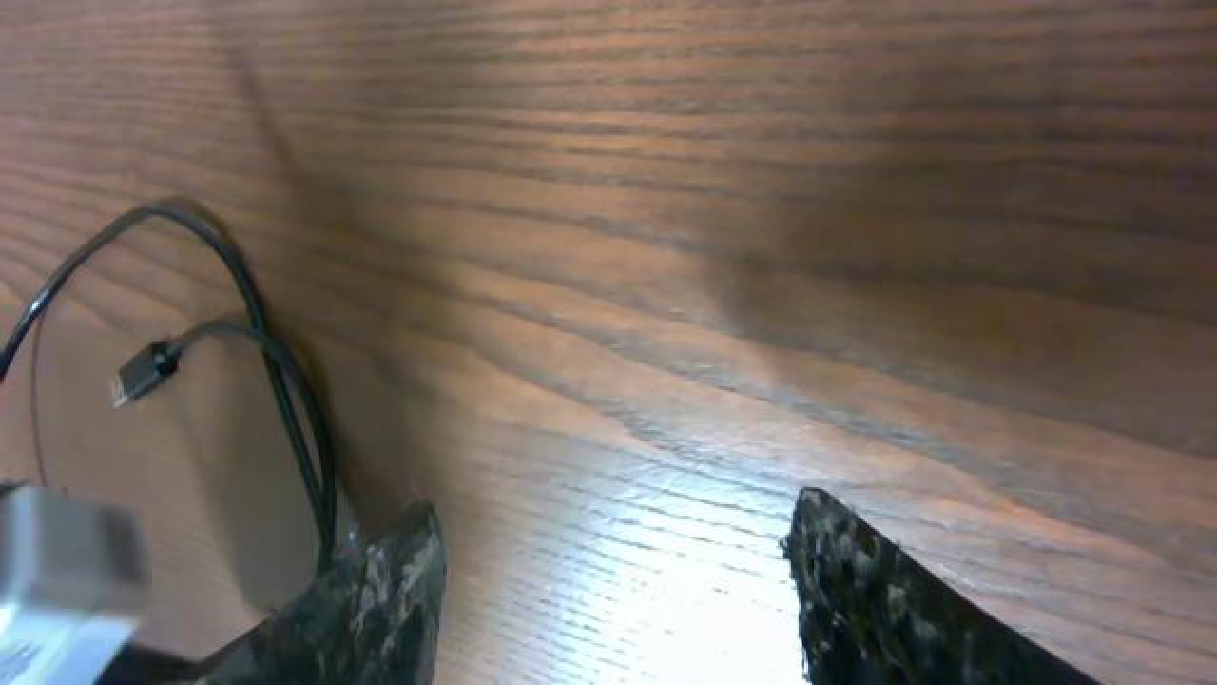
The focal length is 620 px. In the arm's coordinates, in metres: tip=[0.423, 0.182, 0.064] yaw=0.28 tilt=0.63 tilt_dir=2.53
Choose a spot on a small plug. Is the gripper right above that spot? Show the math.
Small plug: at (134, 373)
Where the gripper would land: (719, 486)
Error right in the image ≈ -0.252 m
Error up in the image ≈ 0.027 m
Image right, in the arm's axes = (cos(yaw), sin(yaw)) = (cos(0.28), sin(0.28)) = (0.961, 0.276)
Image up, in the arm's axes = (-sin(yaw), cos(yaw)) = (-0.276, 0.961)
Move = error right × image right + error up × image up = -0.252 × (0.961, 0.276) + 0.027 × (-0.276, 0.961) = (-0.250, -0.044) m
New position = tip + move = (0.423, 0.182) + (-0.250, -0.044) = (0.173, 0.138) m
Distance to move = √((-0.250)² + (-0.044)²) = 0.254 m
Lined up (within 0.02 m)? 0.254 ≥ 0.02, so no
